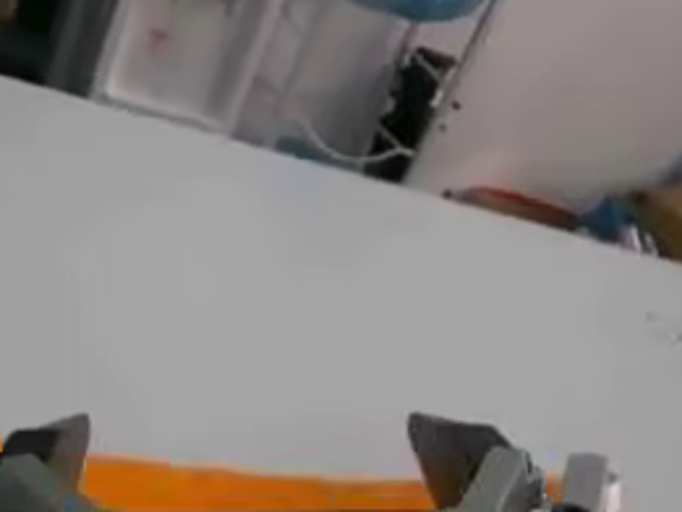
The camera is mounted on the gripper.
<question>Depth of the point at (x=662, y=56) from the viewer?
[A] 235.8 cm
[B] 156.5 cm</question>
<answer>[A]</answer>
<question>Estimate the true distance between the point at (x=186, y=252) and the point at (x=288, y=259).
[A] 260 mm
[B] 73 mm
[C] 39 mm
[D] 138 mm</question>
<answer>[B]</answer>
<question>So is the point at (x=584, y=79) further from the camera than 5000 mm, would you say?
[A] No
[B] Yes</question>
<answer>[A]</answer>
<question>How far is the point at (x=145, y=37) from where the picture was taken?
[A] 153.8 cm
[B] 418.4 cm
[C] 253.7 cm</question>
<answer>[A]</answer>
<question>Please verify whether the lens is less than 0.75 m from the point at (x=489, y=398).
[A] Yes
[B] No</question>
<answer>[A]</answer>
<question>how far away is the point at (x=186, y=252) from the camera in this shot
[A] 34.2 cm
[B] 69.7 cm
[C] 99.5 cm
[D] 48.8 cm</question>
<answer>[D]</answer>
